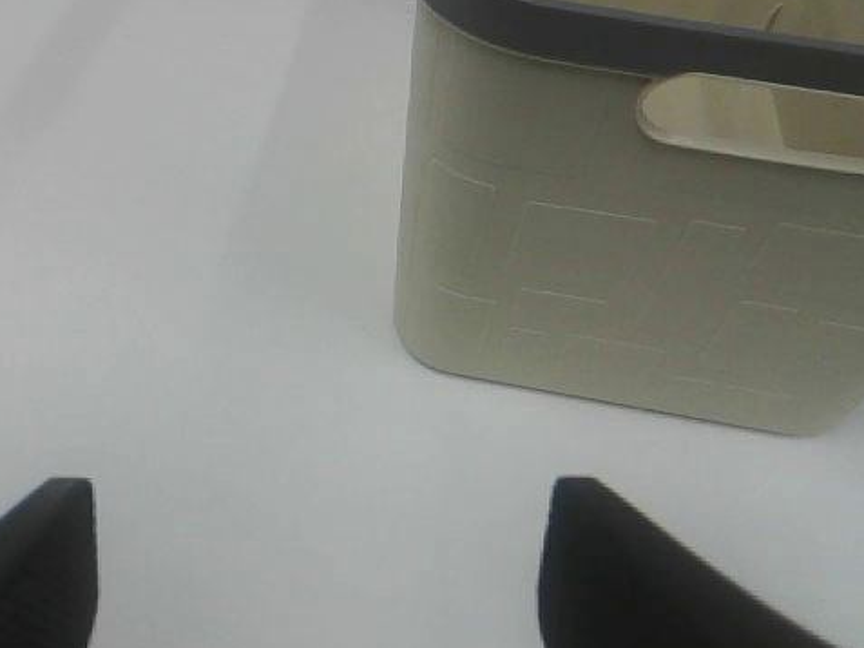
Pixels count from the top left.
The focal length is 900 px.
Prompt: How far should you strafe to line up with the beige basket seen at (609, 285), in cm? Return JSON. Count left as positive.
Response: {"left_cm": -11.1}

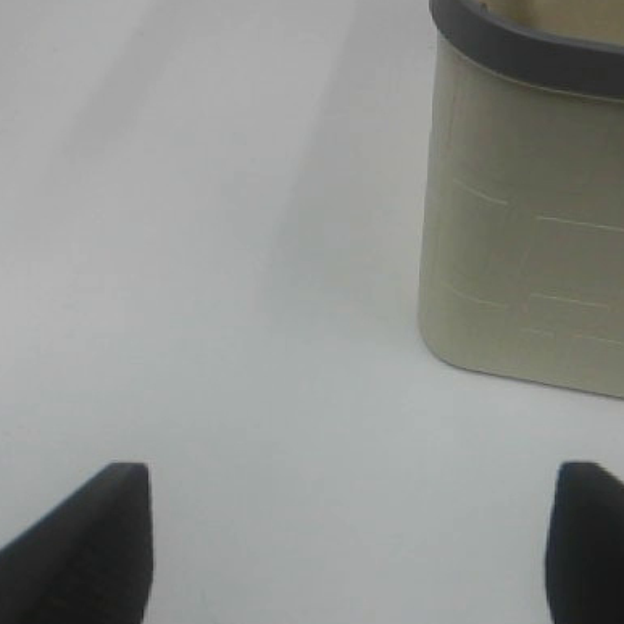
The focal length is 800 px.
Prompt: How far should you strafe to line up with the beige basket seen at (607, 258), in cm? Return JSON. Positive means left.
Response: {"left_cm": -10.5}

